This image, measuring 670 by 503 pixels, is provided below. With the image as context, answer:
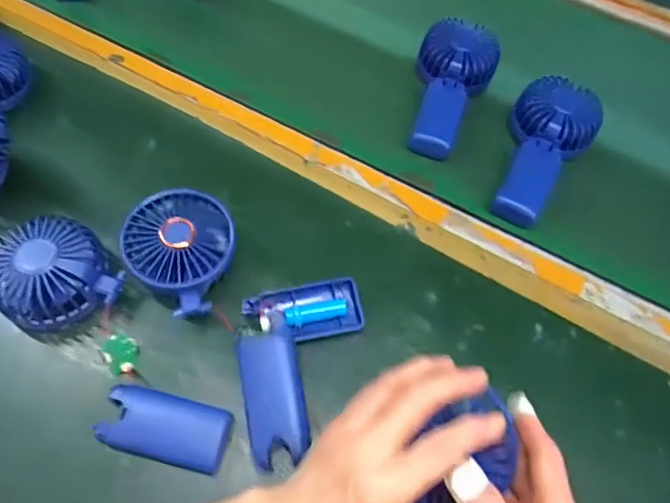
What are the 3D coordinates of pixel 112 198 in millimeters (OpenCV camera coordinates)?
(-211, -50, 487)

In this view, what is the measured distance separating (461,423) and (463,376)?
0.091 feet

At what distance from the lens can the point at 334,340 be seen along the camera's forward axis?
417mm

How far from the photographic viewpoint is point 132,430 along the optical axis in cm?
36.0

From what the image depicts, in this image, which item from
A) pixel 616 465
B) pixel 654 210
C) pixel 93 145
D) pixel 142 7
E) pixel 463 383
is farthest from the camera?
pixel 654 210

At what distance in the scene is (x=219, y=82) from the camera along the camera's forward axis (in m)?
0.703

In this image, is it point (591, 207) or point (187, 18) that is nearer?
point (187, 18)

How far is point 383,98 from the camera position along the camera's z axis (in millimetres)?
711

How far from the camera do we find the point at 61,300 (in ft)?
1.274

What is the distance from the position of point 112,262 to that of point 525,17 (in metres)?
0.725

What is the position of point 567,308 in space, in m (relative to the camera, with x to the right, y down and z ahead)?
(0.203, 0.050, 0.449)

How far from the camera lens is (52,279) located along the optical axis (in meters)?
0.384

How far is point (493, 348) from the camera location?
0.430m

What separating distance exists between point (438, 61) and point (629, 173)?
48.7cm

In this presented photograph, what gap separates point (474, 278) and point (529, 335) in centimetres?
6.6

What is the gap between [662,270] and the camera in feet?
2.771

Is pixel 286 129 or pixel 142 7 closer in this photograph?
pixel 286 129

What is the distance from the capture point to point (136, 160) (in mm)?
498

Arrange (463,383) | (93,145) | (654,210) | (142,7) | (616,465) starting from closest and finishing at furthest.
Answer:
1. (463,383)
2. (616,465)
3. (93,145)
4. (142,7)
5. (654,210)

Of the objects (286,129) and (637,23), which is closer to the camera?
(286,129)

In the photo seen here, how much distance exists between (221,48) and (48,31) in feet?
0.675

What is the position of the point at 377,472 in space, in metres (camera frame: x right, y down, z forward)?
(0.022, 0.114, 0.265)

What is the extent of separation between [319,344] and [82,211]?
9.85 inches
